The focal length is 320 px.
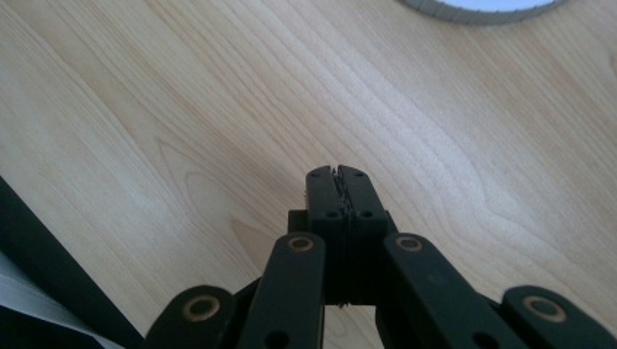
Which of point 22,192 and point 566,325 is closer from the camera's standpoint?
point 566,325

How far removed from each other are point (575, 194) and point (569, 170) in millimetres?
14

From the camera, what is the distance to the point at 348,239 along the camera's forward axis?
8.3 cm

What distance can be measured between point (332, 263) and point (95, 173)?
19.9cm

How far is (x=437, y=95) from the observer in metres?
0.192

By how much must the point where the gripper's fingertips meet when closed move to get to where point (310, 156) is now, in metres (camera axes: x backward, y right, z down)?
(-0.087, -0.007, -0.018)

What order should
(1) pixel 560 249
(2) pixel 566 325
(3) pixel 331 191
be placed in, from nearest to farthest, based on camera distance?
1. (2) pixel 566 325
2. (3) pixel 331 191
3. (1) pixel 560 249

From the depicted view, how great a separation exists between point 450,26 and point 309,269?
187 mm

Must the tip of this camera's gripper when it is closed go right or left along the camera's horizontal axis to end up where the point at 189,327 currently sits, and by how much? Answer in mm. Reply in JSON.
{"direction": "left", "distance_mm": 28}

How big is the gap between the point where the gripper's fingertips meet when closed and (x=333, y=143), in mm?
90

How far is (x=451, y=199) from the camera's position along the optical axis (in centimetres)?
19.3

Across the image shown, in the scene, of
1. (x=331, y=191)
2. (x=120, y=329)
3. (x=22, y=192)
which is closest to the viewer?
(x=331, y=191)

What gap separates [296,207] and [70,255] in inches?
6.41

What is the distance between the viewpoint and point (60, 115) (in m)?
0.212

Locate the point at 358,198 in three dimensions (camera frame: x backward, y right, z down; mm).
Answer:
(-91, 15, 7)

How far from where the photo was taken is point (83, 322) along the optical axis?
28.2 centimetres

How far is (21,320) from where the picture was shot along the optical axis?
0.900 feet

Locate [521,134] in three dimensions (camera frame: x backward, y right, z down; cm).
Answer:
(-18.8, 12.8, -2.4)

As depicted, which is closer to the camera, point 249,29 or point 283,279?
point 283,279

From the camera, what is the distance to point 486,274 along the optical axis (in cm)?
19.3

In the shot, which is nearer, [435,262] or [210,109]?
[435,262]

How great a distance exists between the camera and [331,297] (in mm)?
84

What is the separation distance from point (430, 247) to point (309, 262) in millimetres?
28

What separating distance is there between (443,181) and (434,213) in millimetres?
20

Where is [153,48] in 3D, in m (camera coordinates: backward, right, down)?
(-0.205, -0.101, -0.082)

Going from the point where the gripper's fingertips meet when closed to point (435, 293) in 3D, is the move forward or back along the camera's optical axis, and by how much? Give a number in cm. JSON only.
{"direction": "back", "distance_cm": 5.7}

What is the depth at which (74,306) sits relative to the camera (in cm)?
27.7
